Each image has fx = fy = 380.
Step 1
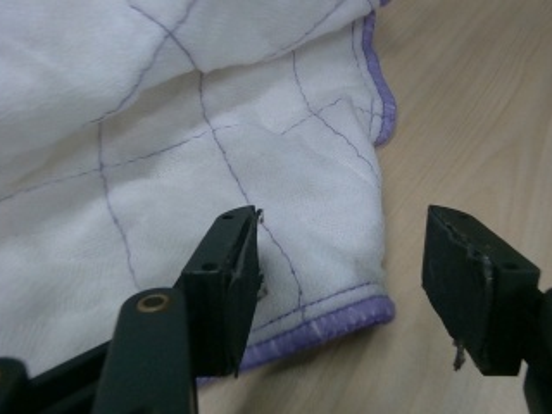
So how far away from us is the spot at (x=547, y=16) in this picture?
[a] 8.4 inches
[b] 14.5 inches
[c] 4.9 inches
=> [a] 8.4 inches
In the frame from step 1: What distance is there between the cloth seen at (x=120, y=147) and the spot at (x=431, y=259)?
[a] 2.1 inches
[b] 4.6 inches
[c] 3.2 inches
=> [b] 4.6 inches
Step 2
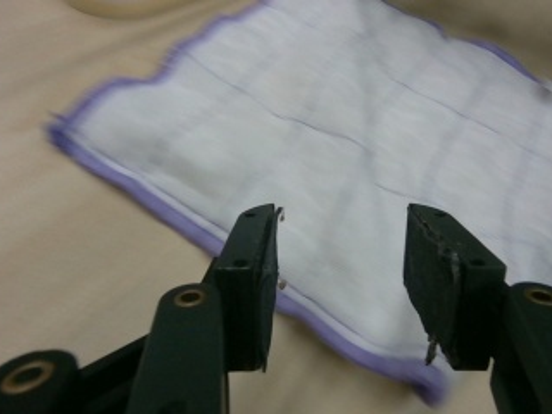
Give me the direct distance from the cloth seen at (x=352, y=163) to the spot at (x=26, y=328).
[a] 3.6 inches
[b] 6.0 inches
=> [b] 6.0 inches
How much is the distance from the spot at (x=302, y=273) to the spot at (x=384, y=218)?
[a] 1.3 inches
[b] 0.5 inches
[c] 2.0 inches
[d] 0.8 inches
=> [c] 2.0 inches
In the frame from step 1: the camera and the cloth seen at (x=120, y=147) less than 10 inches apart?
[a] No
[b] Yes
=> [b] Yes
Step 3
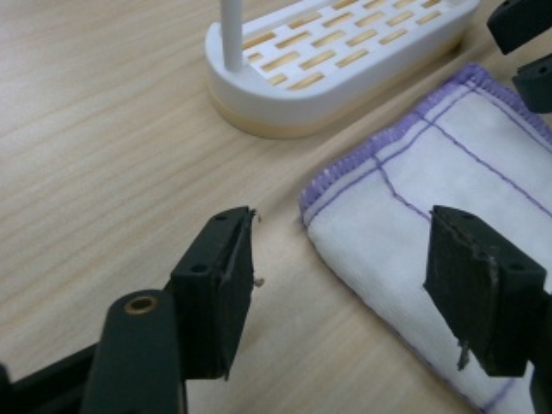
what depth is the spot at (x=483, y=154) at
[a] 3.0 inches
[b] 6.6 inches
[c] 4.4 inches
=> [b] 6.6 inches
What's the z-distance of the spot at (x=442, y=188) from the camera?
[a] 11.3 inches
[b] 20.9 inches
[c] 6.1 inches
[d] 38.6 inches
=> [c] 6.1 inches
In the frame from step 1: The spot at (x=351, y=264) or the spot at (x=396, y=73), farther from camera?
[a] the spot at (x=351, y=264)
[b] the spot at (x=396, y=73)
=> [b] the spot at (x=396, y=73)
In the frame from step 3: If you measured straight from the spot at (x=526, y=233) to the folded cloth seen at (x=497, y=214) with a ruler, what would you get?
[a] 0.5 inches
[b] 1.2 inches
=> [a] 0.5 inches
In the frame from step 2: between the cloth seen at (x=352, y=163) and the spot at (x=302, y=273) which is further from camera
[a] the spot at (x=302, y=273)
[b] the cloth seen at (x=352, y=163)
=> [b] the cloth seen at (x=352, y=163)
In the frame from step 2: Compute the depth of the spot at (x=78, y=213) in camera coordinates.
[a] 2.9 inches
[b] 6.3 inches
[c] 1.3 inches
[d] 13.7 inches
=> [b] 6.3 inches
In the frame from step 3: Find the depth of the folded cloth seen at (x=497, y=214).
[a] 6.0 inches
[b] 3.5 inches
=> [a] 6.0 inches
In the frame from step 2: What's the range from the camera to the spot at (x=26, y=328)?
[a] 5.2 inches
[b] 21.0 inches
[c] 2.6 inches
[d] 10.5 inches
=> [a] 5.2 inches
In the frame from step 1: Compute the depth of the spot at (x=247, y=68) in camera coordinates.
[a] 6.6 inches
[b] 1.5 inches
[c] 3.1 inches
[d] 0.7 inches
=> [a] 6.6 inches
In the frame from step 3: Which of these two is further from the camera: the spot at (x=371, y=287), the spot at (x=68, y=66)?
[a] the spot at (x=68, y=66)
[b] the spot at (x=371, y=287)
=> [a] the spot at (x=68, y=66)
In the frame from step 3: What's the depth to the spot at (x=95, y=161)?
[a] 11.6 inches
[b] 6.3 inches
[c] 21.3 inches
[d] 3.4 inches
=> [b] 6.3 inches
